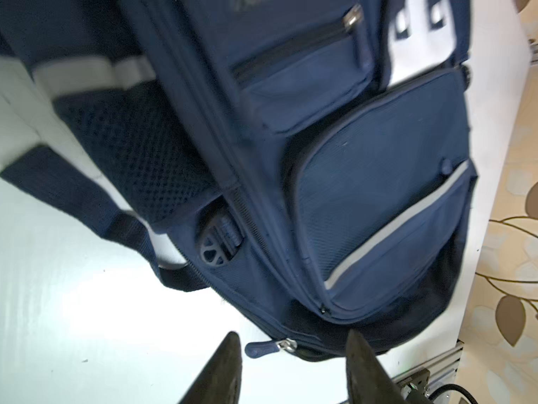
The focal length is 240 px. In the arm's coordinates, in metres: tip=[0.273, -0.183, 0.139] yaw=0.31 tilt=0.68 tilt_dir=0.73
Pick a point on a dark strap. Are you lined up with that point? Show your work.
Dark strap: pixel (41, 174)
Going straight down, the gripper lands at: (220, 271)
Gap right in the image: about -0.083 m
Gap up in the image: about 0.061 m
Image right, in the arm's axes = (cos(yaw), sin(yaw)) = (cos(0.31), sin(0.31)) = (0.952, 0.305)
Image up, in the arm's axes = (-sin(yaw), cos(yaw)) = (-0.305, 0.952)
Move = gap right * image right + gap up * image up = -0.083 * (0.952, 0.305) + 0.061 * (-0.305, 0.952) = (-0.098, 0.033) m
Goal = tip + move = (0.273, -0.183) + (-0.098, 0.033) = (0.175, -0.150) m
Length of the move = sqrt((-0.098)^2 + 0.033^2) = 0.103 m
Lined up (within 0.02 m)? 0.103 >= 0.02, so no
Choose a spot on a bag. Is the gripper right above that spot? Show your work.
Bag: pixel (301, 174)
Going straight down, the gripper lands at: (220, 271)
Gap right in the image: about 0.049 m
Gap up in the image: about 0.060 m
Image right, in the arm's axes = (cos(yaw), sin(yaw)) = (cos(0.31), sin(0.31)) = (0.952, 0.305)
Image up, in the arm's axes = (-sin(yaw), cos(yaw)) = (-0.305, 0.952)
Move = gap right * image right + gap up * image up = 0.049 * (0.952, 0.305) + 0.060 * (-0.305, 0.952) = (0.028, 0.072) m
Goal = tip + move = (0.273, -0.183) + (0.028, 0.072) = (0.301, -0.111) m
Length of the move = sqrt(0.028^2 + 0.072^2) = 0.077 m
Lined up (within 0.02 m)? 0.077 >= 0.02, so no
